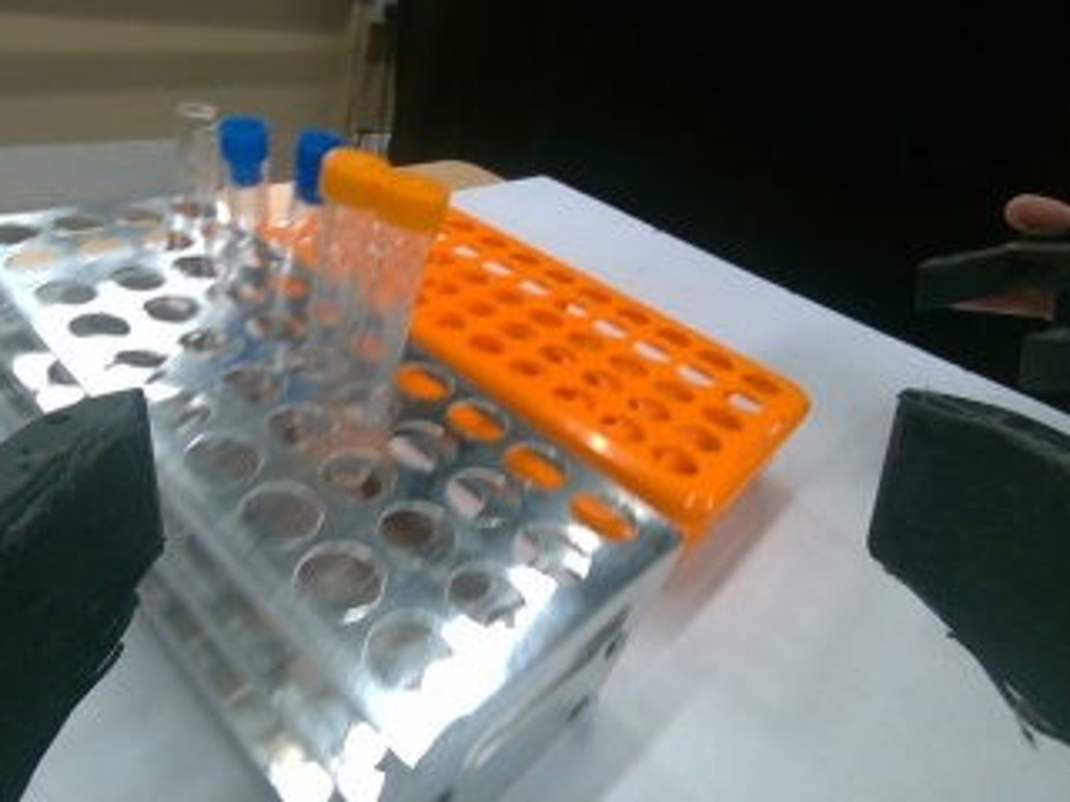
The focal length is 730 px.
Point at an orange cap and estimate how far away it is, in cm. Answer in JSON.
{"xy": [416, 195], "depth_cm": 20.7}
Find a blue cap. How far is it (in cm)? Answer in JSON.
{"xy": [242, 128], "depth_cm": 24.0}
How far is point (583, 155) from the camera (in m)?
1.358
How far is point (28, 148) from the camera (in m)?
1.421
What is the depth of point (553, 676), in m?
0.173
